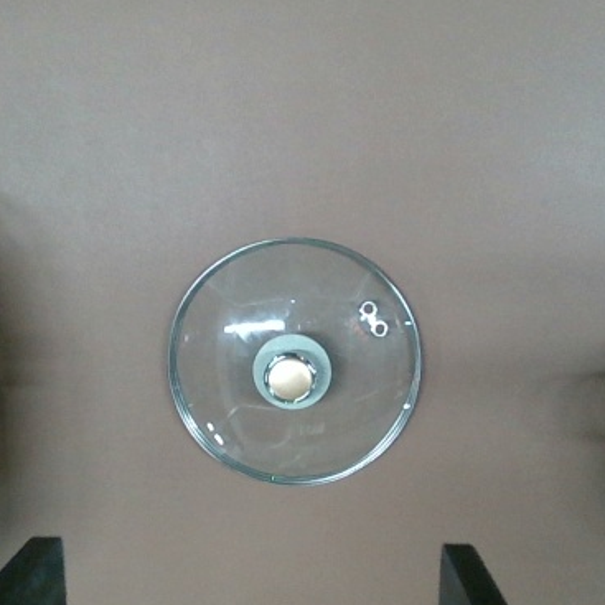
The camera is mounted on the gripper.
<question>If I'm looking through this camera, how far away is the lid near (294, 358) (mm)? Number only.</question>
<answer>552</answer>
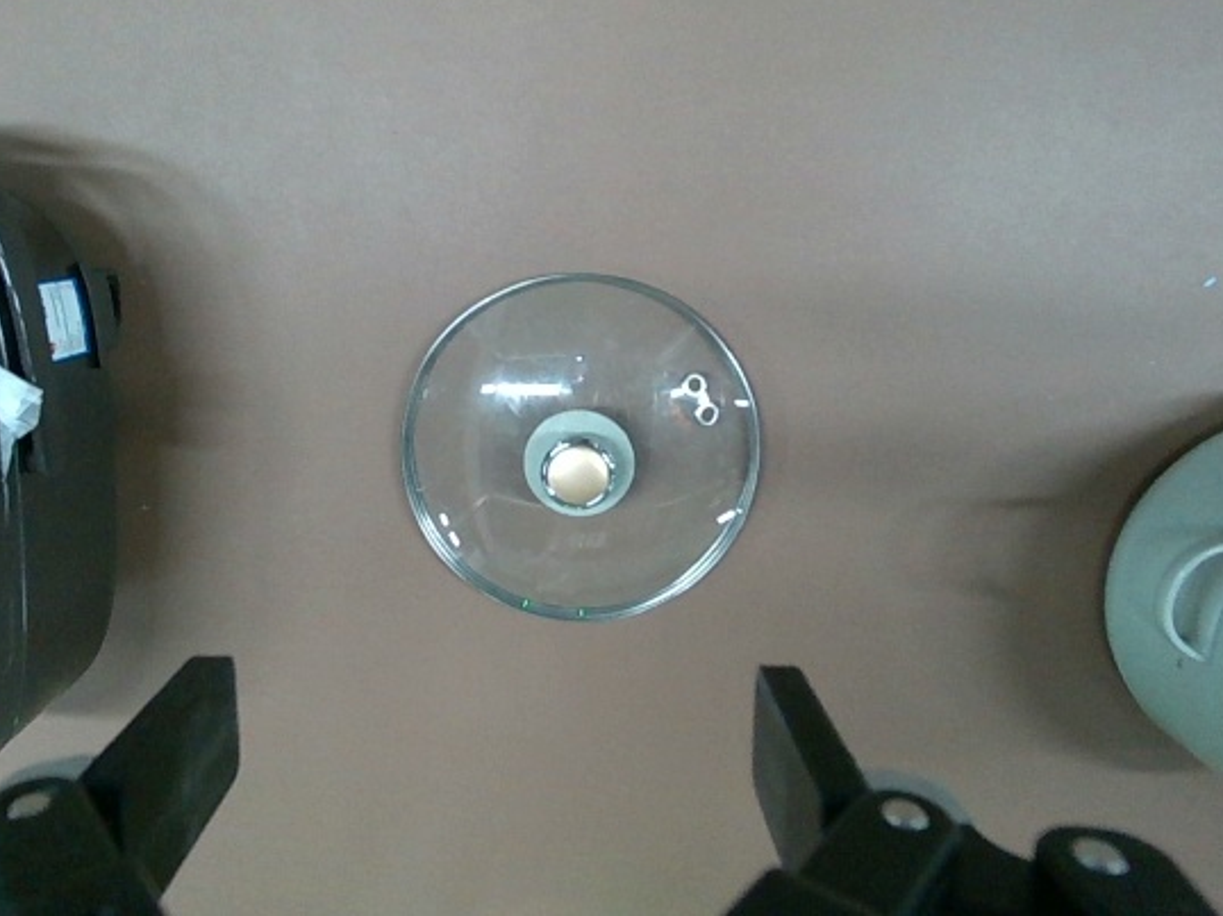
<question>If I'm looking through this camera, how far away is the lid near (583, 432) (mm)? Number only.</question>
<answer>548</answer>
